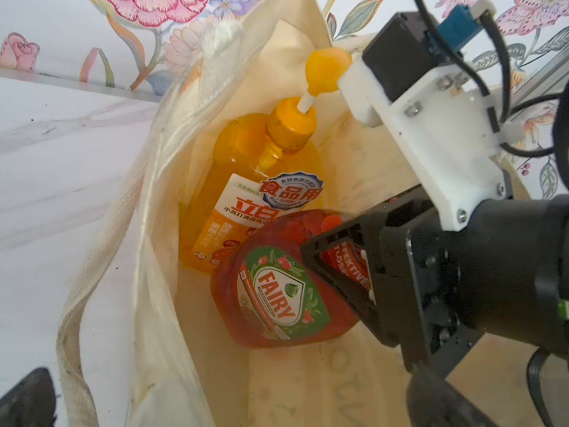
Q: Would you say the dark-red Fairy bottle at 280,300 is left or right of the gripper?
A: Right
Q: How far ahead along the tool axis is the tall orange pump bottle at 240,194 from the TCP? A rough figure will do.
A: Approximately 20 cm
Q: In the direction the gripper is pointing, how far off is the dark-red Fairy bottle at 280,300? A rough figure will do.
A: Approximately 14 cm
